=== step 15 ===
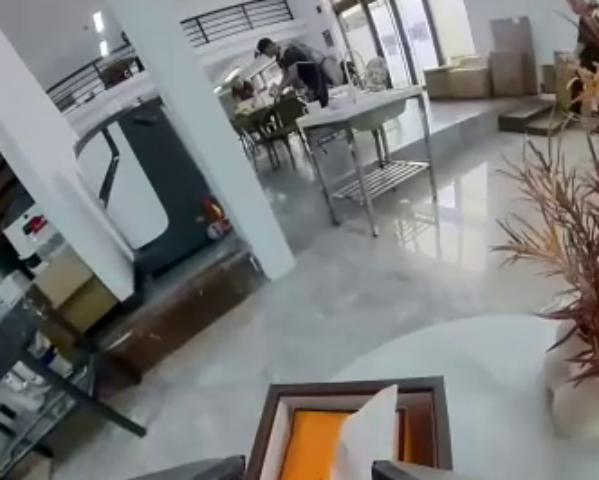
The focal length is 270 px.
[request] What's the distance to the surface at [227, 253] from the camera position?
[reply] about 1.66 m
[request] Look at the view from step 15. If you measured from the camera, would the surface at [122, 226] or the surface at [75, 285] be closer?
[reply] the surface at [75, 285]
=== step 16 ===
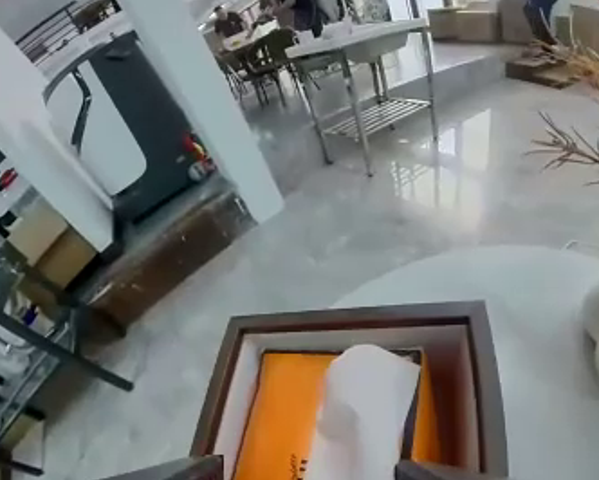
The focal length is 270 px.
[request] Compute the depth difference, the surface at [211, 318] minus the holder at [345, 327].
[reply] about 1.13 m
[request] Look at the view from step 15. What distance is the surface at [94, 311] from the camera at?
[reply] about 1.42 m
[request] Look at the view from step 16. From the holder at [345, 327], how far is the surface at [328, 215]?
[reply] about 1.42 m
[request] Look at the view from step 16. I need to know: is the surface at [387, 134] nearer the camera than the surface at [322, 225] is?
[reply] nope
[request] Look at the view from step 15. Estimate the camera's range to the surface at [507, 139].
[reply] about 2.65 m
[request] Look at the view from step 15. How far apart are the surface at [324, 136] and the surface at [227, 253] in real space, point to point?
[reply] about 0.99 m
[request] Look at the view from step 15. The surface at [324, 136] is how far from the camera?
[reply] about 1.87 m
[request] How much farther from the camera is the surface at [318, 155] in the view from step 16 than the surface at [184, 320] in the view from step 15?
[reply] 0.45 m
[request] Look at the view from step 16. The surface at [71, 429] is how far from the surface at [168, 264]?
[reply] about 1.14 m
